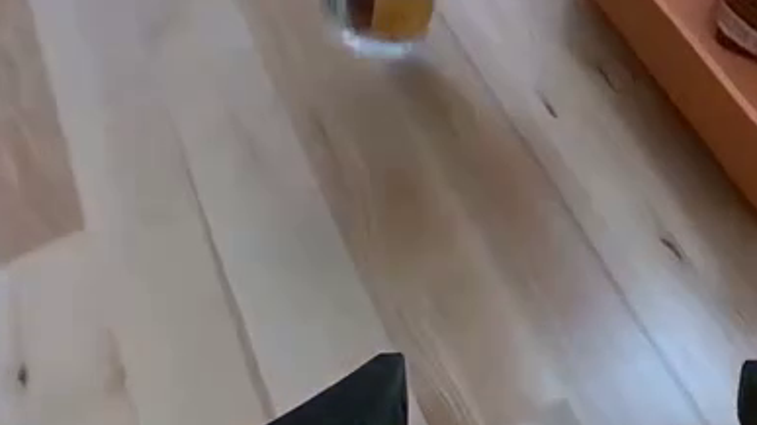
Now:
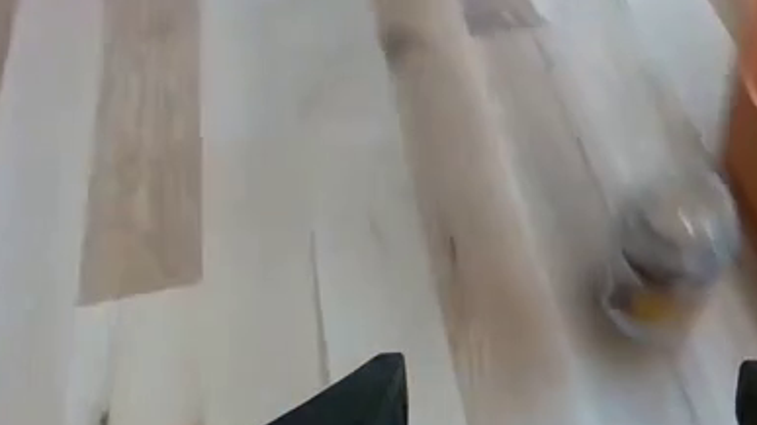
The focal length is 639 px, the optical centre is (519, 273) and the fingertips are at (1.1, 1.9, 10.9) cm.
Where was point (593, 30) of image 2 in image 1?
out of view
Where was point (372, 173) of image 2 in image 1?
[232, 83]
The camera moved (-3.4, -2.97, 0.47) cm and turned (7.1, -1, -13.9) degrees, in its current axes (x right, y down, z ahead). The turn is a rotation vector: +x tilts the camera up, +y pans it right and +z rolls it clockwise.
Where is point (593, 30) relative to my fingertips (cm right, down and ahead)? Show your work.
Same point in image 1: out of view, so can't triangulate
Estimated depth ≈ 31.8 cm
Right of the camera = (x - centre x) * depth / focal length = (593 - 519) * 31.8 / 639 = 3.7 cm
Down from the camera = (y - centre y) * depth / focal length = (30 - 273) * 31.8 / 639 = -12.1 cm
Offset = (right, down, depth) - fingertips = (3.7, -12.1, 31.8) - (1.1, 1.9, 10.9) = (2.6, -14.0, 20.9) cm
Is that point where the fingertips would close? no
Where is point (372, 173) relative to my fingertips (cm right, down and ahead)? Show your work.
Same point in image 1: (232, 83)
Lens distortion: small
Without the rotation = (232, 83) rotated by (-7.1, 1, 13.9) degrees = (297, 108)
Shift in x = 297 - 372 = -75 px
Pixels from centre = 297 - 519 = -222 px
Depth = (focal length * move right - pixels from centre * move ahead) / shift = (639 * (-3.4) - (-222) * 0.47) / (-75) = (-2172.6 - (-104.34)) / (-75) = -2068.26 / (-75) = 27.6 cm
Right of the camera = (x - centre x) * depth / focal length = (372 - 519) * 27.6 / 639 = -6.3 cm
Down from the camera = (y - centre y) * depth / focal length = (173 - 273) * 27.6 / 639 = -4.3 cm
Offset = (right, down, depth) - fingertips = (-6.3, -4.3, 27.6) - (1.1, 1.9, 10.9) = (-7.4, -6.2, 16.7) cm
Is that point where the fingertips would close? no
